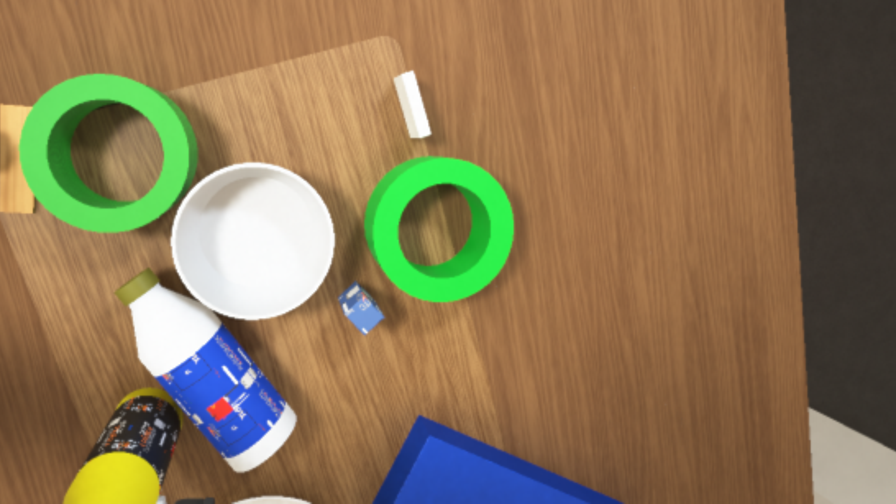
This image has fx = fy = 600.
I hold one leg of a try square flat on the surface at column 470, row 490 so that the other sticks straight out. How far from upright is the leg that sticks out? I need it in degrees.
0°

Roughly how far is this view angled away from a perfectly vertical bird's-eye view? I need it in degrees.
20°

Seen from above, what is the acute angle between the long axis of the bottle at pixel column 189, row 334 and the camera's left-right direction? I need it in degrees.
56°

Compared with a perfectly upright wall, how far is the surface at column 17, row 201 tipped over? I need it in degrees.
90°

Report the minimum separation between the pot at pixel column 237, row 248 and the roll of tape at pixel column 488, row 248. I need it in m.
0.031 m

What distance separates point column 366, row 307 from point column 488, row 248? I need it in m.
0.108 m

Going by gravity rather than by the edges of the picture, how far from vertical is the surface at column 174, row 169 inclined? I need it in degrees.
90°

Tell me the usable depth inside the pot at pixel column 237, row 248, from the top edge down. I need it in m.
0.047 m

